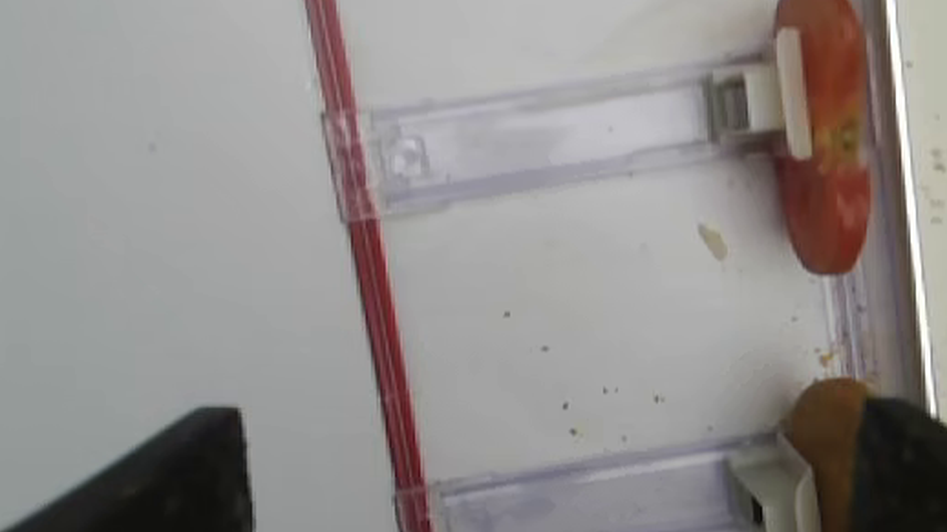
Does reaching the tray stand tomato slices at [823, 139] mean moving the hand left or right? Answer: My answer: right.
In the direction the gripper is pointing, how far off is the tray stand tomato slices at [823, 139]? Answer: About 15.7 cm along the axis.
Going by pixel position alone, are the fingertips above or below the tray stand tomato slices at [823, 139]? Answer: In the picture, the fingertips are below the tray stand tomato slices at [823, 139].
